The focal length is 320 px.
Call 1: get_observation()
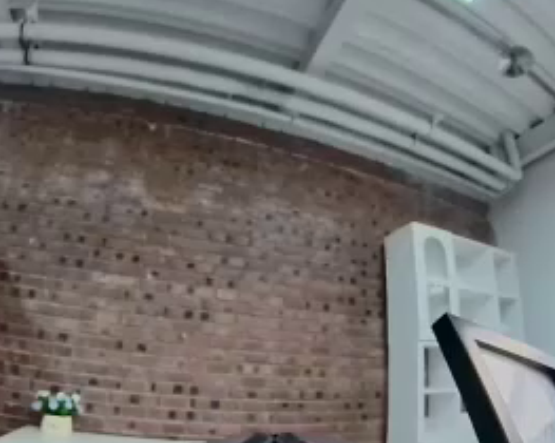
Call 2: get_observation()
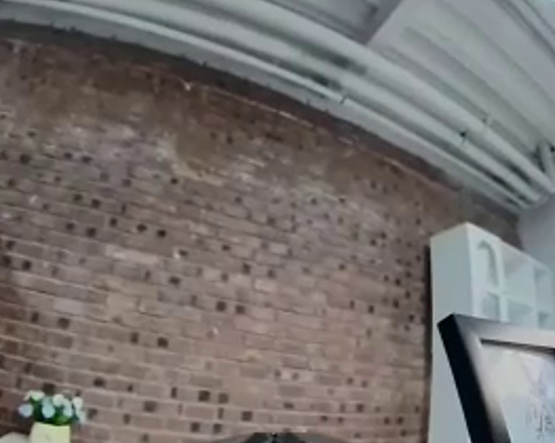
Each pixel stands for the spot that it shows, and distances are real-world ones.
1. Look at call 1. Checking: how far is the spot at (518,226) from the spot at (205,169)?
From the spot at (518,226) to the spot at (205,169) it is 234 cm.
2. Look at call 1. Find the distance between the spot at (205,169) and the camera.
The z-distance from the camera to the spot at (205,169) is 175 cm.
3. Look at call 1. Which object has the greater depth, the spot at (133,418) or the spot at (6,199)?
Of the spot at (133,418) and the spot at (6,199), the one with the larger depth is the spot at (6,199).
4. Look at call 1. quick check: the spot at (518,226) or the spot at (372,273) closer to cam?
Of the spot at (372,273) and the spot at (518,226), the one nearer the lens is the spot at (372,273).
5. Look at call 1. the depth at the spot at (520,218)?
The depth of the spot at (520,218) is 222 cm.
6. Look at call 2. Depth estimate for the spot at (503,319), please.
In camera coordinates, the spot at (503,319) has a depth of 139 cm.
